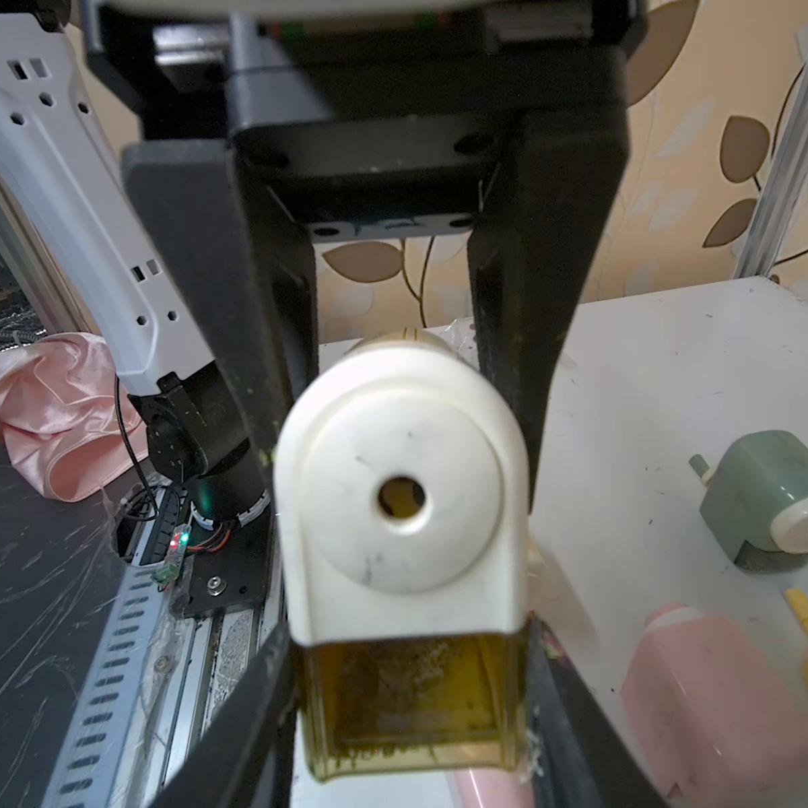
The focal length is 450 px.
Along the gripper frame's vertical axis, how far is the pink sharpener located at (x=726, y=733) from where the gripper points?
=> Down: 13.2 cm.
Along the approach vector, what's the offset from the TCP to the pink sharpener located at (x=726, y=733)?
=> 5.9 cm.
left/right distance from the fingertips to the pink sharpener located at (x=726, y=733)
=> Right: 14.1 cm.
